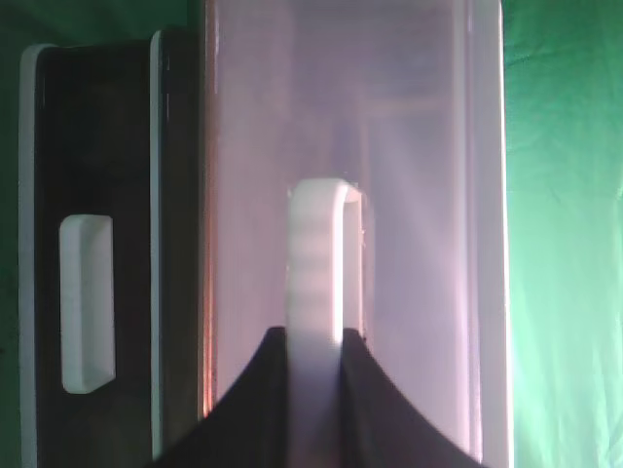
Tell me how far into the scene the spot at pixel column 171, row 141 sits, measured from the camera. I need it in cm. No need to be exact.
28
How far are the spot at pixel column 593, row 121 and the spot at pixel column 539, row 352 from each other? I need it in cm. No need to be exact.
21
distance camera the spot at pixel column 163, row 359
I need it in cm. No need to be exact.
27
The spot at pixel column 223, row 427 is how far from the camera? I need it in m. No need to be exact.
0.07
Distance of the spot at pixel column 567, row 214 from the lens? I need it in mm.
428
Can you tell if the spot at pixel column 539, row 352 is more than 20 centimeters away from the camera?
Yes.
